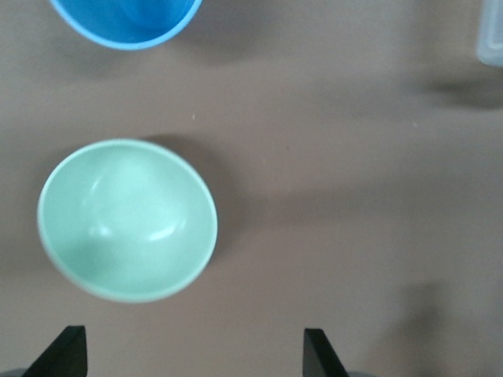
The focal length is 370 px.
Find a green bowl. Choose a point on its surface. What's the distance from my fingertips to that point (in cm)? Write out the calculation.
Where the fingertips would meet: pixel (198, 336), depth: about 16.4 cm
Green bowl: pixel (127, 223), depth: about 33.8 cm
Ahead = object depth - fingertip depth = 33.8 - 16.4 = 17.4 cm
Right of the fingertips: about -7.6 cm
Down from the fingertips: about -4.0 cm
Straight-line distance = sqrt(ahead^2 + right^2 + down^2) = sqrt(17.4^2 + (-7.6)^2 + (-4.0)^2) = 19.4 cm
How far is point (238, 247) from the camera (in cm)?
35.5
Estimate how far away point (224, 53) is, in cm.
28.8
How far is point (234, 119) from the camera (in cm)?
30.8
